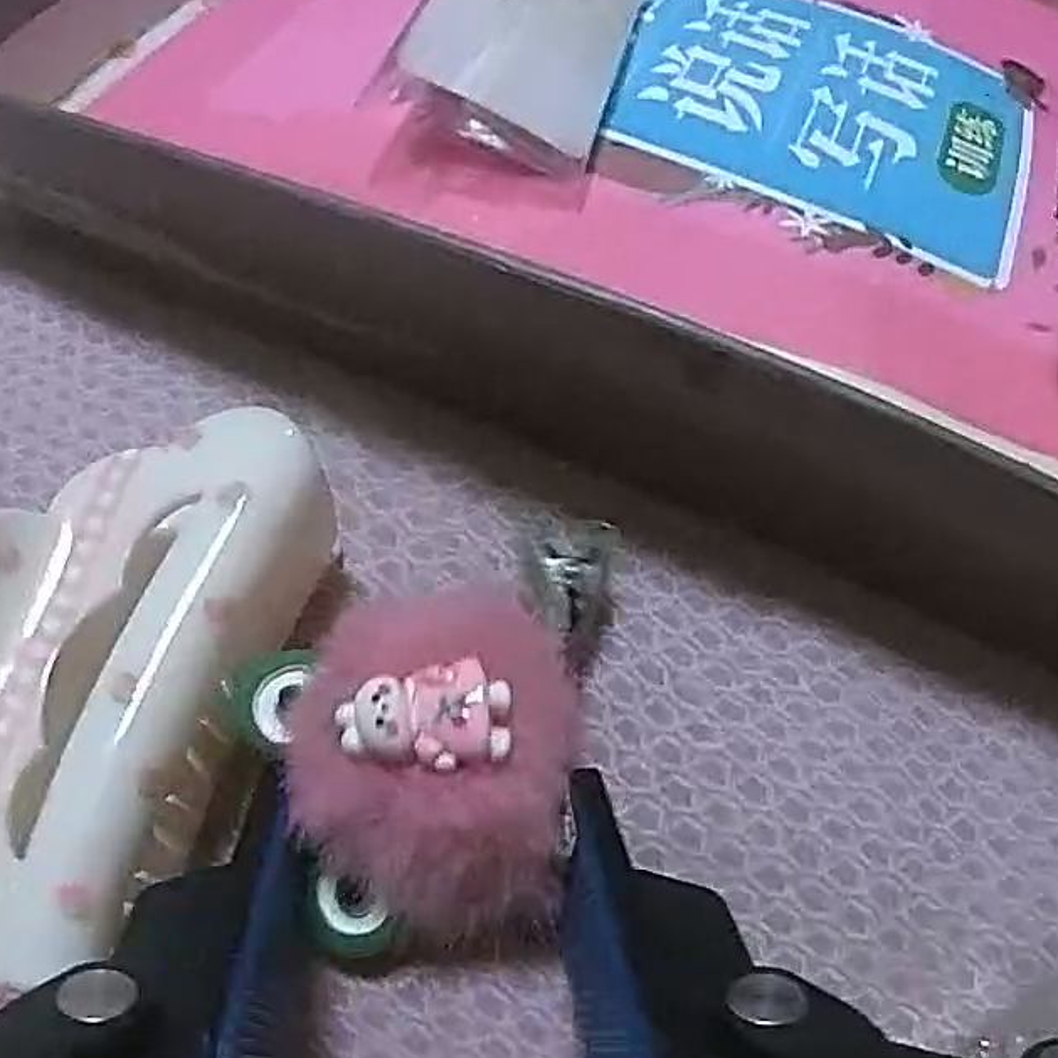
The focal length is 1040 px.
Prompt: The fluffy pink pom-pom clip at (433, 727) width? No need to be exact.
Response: 31 millimeters.

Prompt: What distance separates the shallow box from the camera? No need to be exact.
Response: 209 millimeters.

